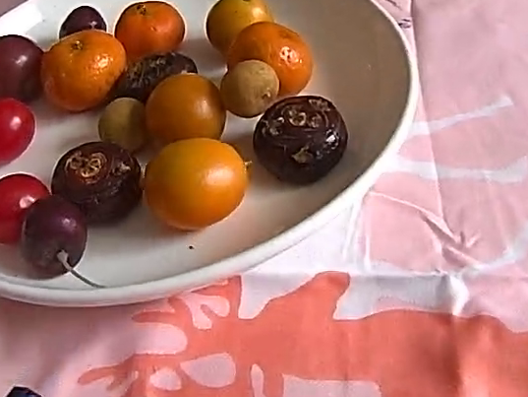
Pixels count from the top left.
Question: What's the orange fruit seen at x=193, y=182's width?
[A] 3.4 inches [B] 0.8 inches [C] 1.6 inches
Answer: C

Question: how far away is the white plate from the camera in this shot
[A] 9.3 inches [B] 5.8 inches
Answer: A

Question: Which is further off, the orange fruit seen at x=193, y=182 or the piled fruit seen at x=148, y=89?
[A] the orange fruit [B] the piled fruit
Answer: B

